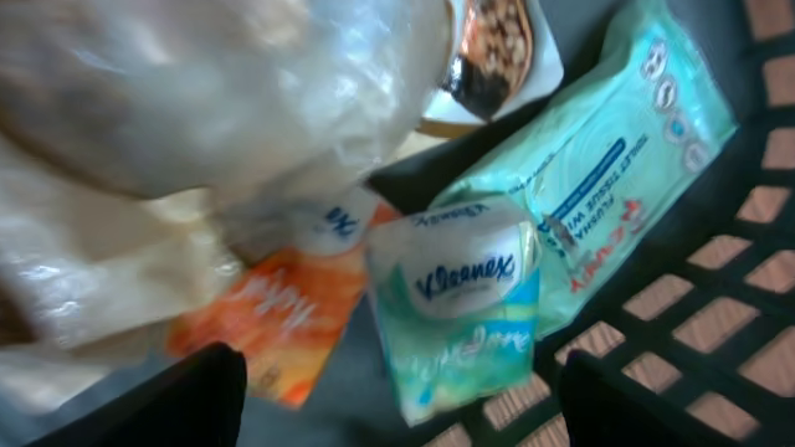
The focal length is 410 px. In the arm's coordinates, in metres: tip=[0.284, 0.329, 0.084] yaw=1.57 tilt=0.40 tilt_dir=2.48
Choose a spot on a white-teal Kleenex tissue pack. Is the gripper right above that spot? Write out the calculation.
White-teal Kleenex tissue pack: pixel (460, 311)
Where the gripper would land: (372, 321)
Error right in the image ≈ 0.025 m
Error up in the image ≈ 0.004 m
Image right, in the arm's axes = (cos(yaw), sin(yaw)) = (cos(1.57), sin(1.57)) = (0.001, 1.000)
Image up, in the arm's axes = (-sin(yaw), cos(yaw)) = (-1.000, 0.001)
Move = error right * image right + error up * image up = 0.025 * (0.001, 1.000) + 0.004 * (-1.000, 0.001) = (-0.004, 0.025) m
Target = tip + move = (0.284, 0.329) + (-0.004, 0.025) = (0.280, 0.354) m
Length of the move = sqrt((-0.004)^2 + 0.025^2) = 0.025 m
Lined up (within 0.02 m)? 0.025 >= 0.02, so no
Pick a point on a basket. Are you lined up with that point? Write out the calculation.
Basket: pixel (696, 311)
Where the gripper would land: (372, 321)
Error right in the image ≈ 0.122 m
Error up in the image ≈ -0.005 m (as if seen from straight overhead; perspective puts the point's pixel above the landing spot)
Image right, in the arm's axes = (cos(yaw), sin(yaw)) = (cos(1.57), sin(1.57)) = (0.001, 1.000)
Image up, in the arm's axes = (-sin(yaw), cos(yaw)) = (-1.000, 0.001)
Move = error right * image right + error up * image up = 0.122 * (0.001, 1.000) + (-0.005) * (-1.000, 0.001) = (0.005, 0.122) m
Target = tip + move = (0.284, 0.329) + (0.005, 0.122) = (0.289, 0.451) m
Length of the move = sqrt(0.005^2 + 0.122^2) = 0.122 m
Lined up (within 0.02 m)? 0.122 >= 0.02, so no
